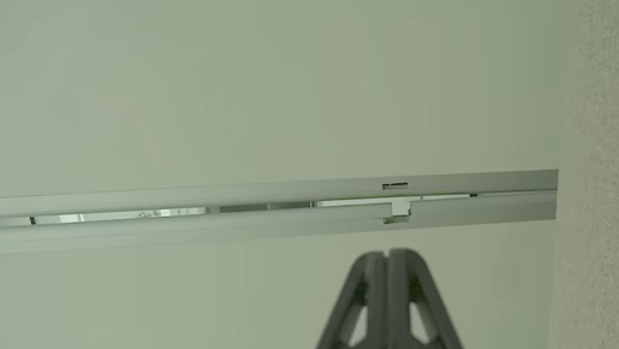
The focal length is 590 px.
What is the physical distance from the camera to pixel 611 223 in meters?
0.259

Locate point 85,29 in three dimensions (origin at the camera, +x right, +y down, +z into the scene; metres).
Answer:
(-0.263, -0.171, 0.745)

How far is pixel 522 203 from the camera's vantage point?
2.517 feet

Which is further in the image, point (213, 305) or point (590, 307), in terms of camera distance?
point (213, 305)

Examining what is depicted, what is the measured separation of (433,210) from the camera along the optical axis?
77.4cm

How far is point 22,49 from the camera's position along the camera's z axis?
0.756m

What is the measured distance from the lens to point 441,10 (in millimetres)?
719

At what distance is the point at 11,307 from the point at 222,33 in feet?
1.577

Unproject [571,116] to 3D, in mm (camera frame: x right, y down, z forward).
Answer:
(144, -32, 314)

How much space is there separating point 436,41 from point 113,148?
428 mm

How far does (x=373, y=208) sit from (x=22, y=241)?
1.533 ft

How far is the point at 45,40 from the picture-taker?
75.1cm

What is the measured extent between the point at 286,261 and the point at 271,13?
0.319 m

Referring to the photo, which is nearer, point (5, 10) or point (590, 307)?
point (590, 307)

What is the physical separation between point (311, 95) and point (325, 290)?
0.864ft

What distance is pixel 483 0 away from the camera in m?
0.714

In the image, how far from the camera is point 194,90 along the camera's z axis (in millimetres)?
757

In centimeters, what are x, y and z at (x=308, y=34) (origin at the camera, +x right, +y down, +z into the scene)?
(0.1, -16.8, 73.3)

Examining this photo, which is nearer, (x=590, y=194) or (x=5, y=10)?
(x=590, y=194)

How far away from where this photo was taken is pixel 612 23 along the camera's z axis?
0.846ft

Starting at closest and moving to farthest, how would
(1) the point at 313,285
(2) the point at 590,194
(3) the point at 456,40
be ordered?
1. (2) the point at 590,194
2. (3) the point at 456,40
3. (1) the point at 313,285

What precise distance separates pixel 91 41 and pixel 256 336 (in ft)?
1.439

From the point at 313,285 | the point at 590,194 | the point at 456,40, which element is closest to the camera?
the point at 590,194
